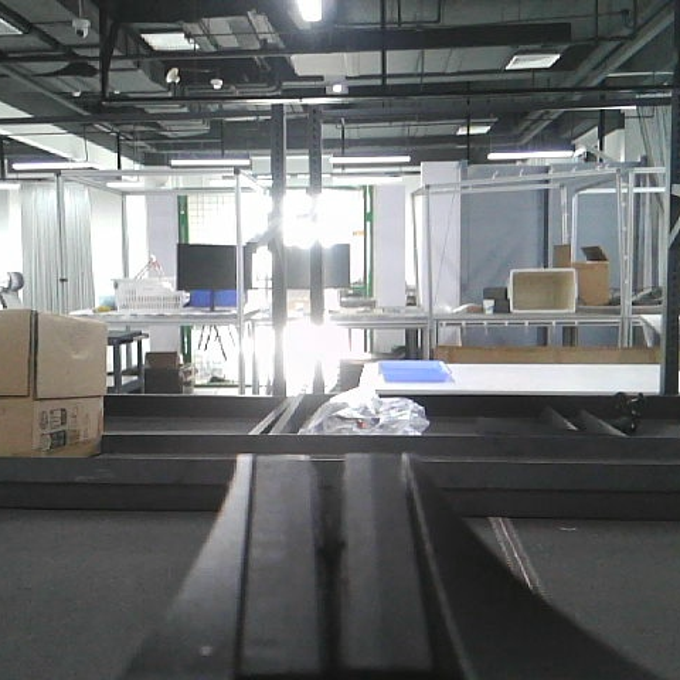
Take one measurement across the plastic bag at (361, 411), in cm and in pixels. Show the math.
Real span ≈ 26.6 cm
Edge pixels: (316, 411), (424, 411)
Apparent span = 424 - 316 = 108 px
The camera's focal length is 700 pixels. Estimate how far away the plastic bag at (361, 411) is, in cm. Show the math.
Depth = focal length * real span / apparent span = 700 * 26.6 / 108 = 172.4 cm
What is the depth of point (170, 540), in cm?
90.4
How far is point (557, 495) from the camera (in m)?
0.951
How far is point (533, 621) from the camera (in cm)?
7.4
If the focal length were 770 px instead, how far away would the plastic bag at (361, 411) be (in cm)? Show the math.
Depth = focal length * real span / apparent span = 770 * 26.6 / 108 = 189.6 cm
